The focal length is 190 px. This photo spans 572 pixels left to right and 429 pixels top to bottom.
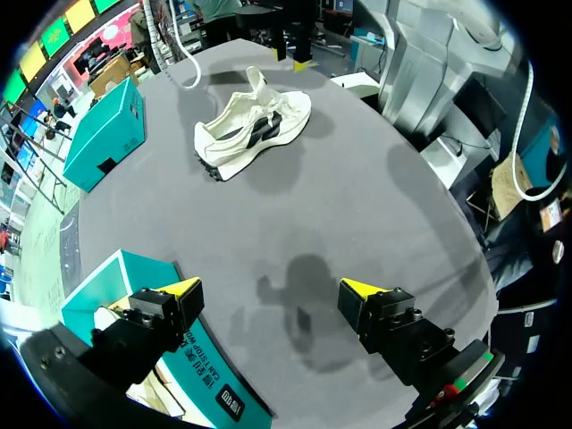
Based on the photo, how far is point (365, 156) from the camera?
37.2 centimetres

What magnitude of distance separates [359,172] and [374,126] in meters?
0.17

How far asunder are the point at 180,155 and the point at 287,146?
0.26m

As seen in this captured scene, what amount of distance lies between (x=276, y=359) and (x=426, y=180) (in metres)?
0.49

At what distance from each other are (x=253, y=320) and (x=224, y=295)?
0.211ft

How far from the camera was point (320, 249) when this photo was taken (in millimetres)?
312

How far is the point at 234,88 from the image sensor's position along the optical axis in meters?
0.49

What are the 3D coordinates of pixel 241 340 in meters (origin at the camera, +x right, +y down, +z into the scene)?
(-0.064, 0.212, 0.263)

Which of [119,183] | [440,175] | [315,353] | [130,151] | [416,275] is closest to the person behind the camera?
[315,353]

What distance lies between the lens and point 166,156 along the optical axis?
406 mm

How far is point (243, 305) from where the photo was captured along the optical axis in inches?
11.20

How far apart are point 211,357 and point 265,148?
412mm

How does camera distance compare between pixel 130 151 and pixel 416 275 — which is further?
pixel 130 151

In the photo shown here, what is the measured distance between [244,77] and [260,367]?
0.78 meters

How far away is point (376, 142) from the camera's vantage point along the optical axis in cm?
38.6

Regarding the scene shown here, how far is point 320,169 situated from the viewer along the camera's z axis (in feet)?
1.20

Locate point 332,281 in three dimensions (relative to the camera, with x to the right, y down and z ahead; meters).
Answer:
(0.087, 0.112, 0.292)

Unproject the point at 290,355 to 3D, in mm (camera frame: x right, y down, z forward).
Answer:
(19, 235, 250)

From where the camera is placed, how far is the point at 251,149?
1.147 ft

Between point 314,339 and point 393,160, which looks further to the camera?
point 393,160

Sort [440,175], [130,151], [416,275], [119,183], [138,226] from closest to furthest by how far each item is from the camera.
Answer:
1. [416,275]
2. [138,226]
3. [119,183]
4. [130,151]
5. [440,175]

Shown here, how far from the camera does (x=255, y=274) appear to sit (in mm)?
303
